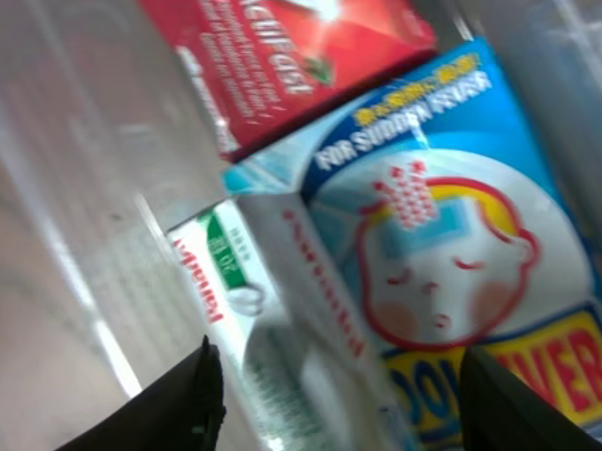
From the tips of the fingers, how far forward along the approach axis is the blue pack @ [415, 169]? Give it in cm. 6.8
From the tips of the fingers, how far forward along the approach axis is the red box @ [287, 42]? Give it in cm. 7.9
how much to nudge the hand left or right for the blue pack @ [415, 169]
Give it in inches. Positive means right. 1.0
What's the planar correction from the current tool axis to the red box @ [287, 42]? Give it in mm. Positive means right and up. [-17, 64]
